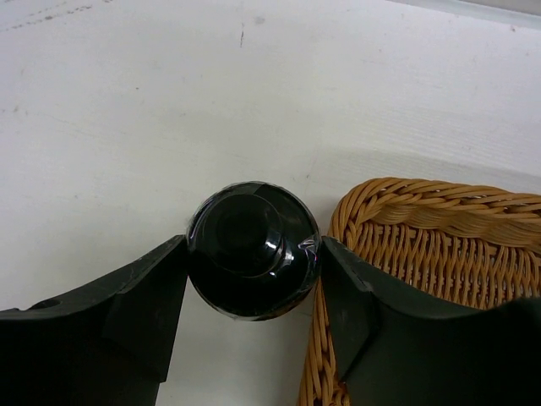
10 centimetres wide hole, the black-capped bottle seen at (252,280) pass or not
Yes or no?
Yes.
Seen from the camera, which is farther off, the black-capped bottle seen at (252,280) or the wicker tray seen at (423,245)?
The wicker tray.
